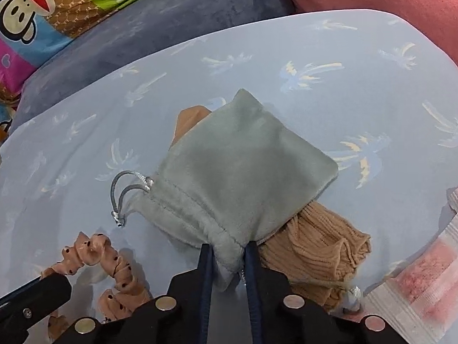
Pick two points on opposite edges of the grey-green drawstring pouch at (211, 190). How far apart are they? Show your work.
Physical span ≈ 8.5 cm
Edge pixels: (168, 234), (280, 123)
Apparent span = √((280 − 168)² + (234 − 123)²) = 158 px
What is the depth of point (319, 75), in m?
0.184
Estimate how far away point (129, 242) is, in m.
0.157
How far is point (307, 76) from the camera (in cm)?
18.6
